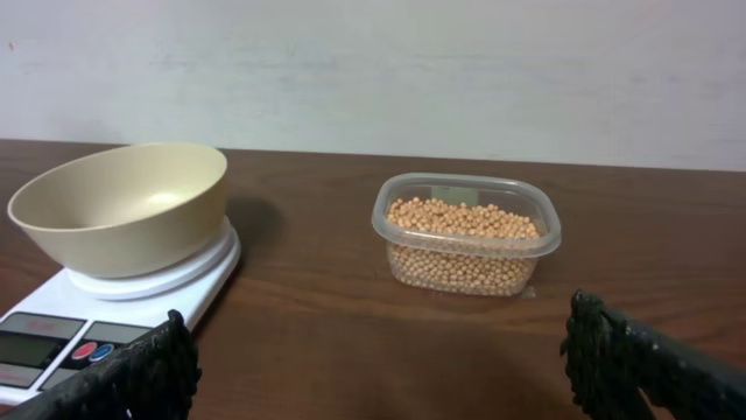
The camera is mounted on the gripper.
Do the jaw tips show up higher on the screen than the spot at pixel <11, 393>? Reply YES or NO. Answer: YES.
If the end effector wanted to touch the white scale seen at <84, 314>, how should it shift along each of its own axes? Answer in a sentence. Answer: The gripper should go 23.1 centimeters left, 13.3 centimeters down and 16.6 centimeters forward.
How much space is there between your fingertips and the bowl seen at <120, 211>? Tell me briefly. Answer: 39.2 centimeters in a straight line.
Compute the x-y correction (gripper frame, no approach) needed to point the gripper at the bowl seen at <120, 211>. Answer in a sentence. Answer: To line the gripper up with the bowl seen at <120, 211> in its own frame, it should move 25.9 centimeters left and 9.4 centimeters down.
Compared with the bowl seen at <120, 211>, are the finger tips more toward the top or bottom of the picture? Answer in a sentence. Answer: The finger tips are closer to the bottom edge than the bowl seen at <120, 211>.
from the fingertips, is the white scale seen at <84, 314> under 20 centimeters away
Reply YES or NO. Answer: NO
